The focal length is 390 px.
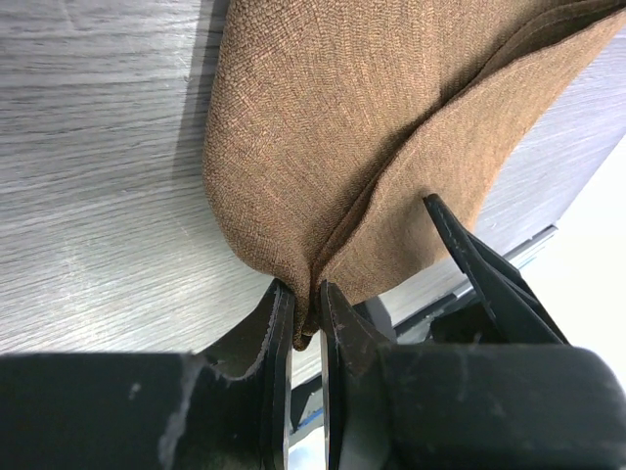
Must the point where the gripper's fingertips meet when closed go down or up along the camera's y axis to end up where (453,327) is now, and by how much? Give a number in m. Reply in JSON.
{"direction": "down", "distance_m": 0.035}

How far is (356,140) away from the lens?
0.16 metres

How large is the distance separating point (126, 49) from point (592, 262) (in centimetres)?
82.3

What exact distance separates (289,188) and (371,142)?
0.04m

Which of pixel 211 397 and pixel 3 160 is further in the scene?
pixel 3 160

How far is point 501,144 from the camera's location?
244mm

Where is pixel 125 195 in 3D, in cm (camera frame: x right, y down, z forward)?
(-5.6, -1.3, 11.5)

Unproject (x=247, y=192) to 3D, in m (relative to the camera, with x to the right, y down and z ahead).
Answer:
(-0.023, -0.016, 0.136)

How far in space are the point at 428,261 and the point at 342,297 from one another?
142mm

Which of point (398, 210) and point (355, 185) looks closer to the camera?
point (355, 185)

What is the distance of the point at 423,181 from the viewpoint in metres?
0.20

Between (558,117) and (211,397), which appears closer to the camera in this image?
(211,397)

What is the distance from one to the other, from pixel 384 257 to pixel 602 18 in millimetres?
157

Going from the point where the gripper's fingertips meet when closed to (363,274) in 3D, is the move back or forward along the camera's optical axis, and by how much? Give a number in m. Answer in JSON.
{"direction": "forward", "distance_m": 0.049}

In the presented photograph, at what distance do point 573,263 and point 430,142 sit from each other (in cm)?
69.2

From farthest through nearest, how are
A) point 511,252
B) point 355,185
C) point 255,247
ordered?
point 511,252
point 355,185
point 255,247

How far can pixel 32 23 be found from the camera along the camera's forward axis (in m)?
0.08

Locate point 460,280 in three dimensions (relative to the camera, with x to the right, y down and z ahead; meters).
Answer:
(0.183, 0.054, 0.480)

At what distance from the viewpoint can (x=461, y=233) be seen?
0.602 ft

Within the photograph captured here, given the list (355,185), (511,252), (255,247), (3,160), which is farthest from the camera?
(511,252)

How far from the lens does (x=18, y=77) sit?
81 millimetres

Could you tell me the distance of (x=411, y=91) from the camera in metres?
0.16

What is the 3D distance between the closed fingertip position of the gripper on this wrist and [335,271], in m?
0.03

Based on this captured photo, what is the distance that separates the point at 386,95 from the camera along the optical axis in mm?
155

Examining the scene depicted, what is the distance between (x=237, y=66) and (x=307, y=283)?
84mm

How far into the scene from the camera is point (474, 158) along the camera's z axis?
0.23 m

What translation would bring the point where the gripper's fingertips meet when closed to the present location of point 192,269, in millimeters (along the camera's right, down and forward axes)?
(-45, -5, 4)
